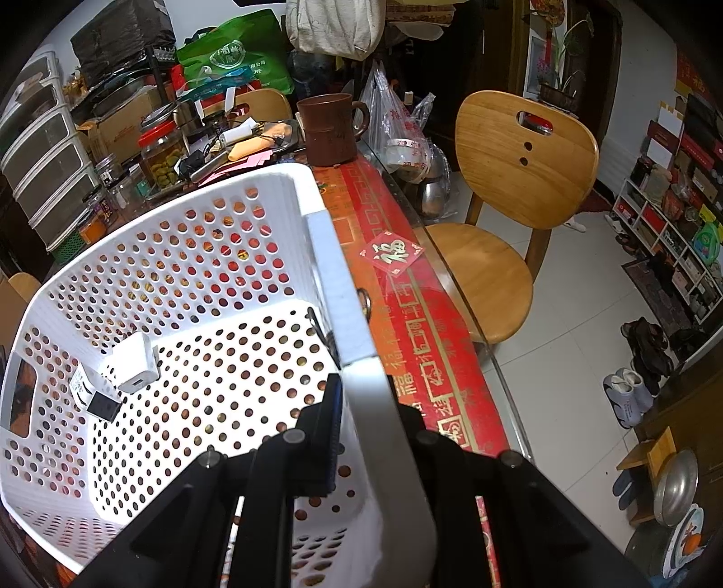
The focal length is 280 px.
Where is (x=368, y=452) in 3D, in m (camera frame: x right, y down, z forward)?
(0.002, 0.035, 0.062)

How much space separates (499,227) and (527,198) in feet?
2.74

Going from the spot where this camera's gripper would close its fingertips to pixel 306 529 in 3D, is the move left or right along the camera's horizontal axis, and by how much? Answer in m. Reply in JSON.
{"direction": "left", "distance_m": 0.033}

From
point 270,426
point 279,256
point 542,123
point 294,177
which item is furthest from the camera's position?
point 542,123

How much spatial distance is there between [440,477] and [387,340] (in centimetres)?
16.2

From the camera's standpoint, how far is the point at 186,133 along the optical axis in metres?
0.41

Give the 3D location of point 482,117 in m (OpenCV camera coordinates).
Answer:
(0.336, -0.524, 0.565)

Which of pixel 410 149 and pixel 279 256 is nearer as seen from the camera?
pixel 279 256

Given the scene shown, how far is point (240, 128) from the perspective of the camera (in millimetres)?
421

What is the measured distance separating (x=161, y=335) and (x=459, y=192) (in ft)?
4.79

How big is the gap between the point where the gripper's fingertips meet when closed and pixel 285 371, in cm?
9.1

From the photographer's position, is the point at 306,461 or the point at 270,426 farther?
the point at 270,426

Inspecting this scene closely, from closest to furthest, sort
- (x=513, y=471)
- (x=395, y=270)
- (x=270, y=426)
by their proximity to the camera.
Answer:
(x=513, y=471), (x=270, y=426), (x=395, y=270)

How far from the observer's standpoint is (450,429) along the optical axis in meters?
0.18

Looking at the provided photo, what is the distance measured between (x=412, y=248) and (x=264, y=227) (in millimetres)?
158

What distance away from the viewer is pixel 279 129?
452mm

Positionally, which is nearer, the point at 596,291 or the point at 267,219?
the point at 267,219

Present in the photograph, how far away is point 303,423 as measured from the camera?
8.6 cm

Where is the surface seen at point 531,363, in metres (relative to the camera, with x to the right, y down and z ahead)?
(0.690, 0.211, 0.949)

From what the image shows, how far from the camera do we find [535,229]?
640mm

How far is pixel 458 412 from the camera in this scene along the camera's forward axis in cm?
18.2

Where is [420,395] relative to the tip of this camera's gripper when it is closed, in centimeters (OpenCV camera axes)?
(4.3, 2.5, 6.4)

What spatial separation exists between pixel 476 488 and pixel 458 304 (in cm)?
18.9

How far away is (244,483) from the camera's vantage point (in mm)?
65

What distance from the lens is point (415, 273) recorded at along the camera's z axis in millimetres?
262

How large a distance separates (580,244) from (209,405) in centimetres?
197.5

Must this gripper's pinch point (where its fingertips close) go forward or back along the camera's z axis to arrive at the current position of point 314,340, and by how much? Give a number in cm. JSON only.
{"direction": "forward", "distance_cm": 8.5}
